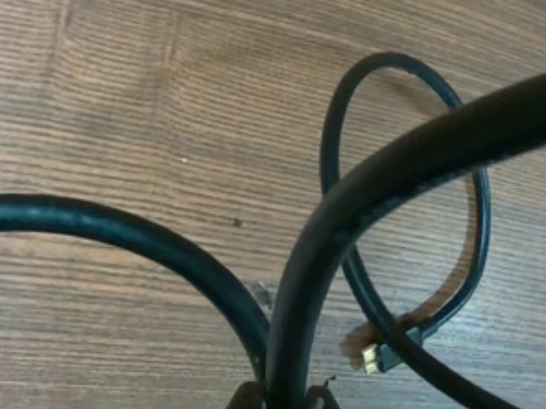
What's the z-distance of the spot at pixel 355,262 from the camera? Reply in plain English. I'd say 23.3 cm.
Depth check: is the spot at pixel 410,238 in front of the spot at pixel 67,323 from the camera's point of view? nope
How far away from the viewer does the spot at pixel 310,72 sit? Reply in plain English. It's about 23.3 cm away.
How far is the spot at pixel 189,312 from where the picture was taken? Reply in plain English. That's 21.4 cm.
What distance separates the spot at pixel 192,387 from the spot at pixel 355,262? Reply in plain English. Somewhere around 7.7 cm.
